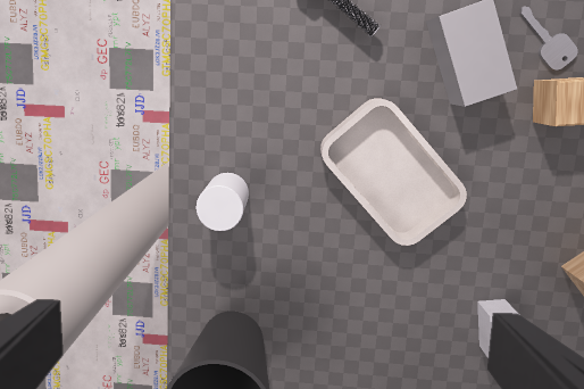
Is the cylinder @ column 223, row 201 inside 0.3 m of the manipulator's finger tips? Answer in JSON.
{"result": true}
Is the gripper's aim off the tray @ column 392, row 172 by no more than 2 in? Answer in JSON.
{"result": false}
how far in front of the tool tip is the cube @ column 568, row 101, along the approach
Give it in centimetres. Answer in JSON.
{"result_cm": 21.8}
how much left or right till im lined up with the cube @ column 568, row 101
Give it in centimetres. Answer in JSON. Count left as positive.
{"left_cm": -20.2}
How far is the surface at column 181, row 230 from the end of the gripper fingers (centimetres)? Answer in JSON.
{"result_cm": 28.2}
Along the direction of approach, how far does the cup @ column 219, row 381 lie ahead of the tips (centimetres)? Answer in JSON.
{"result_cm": 24.2}
